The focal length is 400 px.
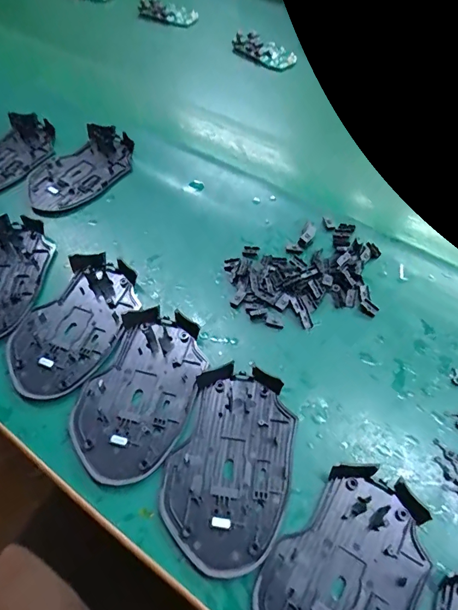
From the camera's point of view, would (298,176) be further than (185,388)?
Yes

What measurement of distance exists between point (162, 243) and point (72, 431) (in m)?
0.167

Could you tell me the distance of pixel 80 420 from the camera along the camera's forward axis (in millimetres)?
263

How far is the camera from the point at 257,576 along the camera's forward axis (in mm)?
214

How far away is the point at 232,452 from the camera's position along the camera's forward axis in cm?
25.1

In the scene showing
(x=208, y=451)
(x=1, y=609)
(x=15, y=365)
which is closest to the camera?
(x=208, y=451)

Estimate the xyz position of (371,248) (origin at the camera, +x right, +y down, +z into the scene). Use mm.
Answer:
(118, -47, 330)

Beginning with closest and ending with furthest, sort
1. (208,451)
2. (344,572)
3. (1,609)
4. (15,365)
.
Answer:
(344,572) < (208,451) < (15,365) < (1,609)

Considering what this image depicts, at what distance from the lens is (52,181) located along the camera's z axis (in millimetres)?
381

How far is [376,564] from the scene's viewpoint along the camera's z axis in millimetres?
217

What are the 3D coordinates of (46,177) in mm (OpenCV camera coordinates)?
(-178, -125, 387)

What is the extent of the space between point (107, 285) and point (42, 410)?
104mm

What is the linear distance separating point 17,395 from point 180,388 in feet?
0.371

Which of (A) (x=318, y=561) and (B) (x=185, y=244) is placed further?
(B) (x=185, y=244)

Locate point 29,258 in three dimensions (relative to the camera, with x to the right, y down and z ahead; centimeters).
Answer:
(-16.8, -3.9, 33.5)

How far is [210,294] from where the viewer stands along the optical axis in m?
0.316

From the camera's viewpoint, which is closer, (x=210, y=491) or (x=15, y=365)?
(x=210, y=491)

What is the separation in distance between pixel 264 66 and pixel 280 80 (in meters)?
0.027

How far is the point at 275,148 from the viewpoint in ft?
1.406

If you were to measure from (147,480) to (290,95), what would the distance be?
51.1 cm

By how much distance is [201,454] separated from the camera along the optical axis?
25.0cm

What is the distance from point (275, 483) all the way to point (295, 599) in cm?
5.7

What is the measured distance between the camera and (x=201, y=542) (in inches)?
8.80
